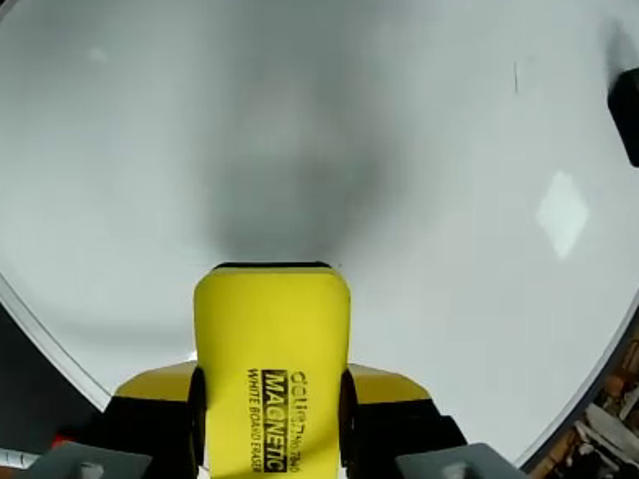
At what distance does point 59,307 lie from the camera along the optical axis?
16.1cm

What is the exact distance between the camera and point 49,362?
16.5 cm

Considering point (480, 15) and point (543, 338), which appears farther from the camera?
point (543, 338)

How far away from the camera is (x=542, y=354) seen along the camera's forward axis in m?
0.22

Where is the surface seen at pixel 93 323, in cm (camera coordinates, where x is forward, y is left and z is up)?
(16.5, 13.0, -5.2)

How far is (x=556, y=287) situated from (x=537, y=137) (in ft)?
0.35

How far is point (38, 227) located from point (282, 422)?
17.5 cm

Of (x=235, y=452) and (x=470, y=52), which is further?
(x=470, y=52)

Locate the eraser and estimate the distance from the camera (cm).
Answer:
(268, 325), 10.0 cm

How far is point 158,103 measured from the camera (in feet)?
0.52

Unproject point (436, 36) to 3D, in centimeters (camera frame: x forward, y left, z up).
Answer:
(17.6, -7.6, 12.1)

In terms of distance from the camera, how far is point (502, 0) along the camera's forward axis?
18.0 cm

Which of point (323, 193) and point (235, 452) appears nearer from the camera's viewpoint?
point (235, 452)

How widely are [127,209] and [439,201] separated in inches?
6.75

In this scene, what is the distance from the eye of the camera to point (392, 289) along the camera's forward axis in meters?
0.19

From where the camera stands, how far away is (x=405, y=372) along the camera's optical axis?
0.646 ft

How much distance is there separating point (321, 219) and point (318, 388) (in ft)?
0.31

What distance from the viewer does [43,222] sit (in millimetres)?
154
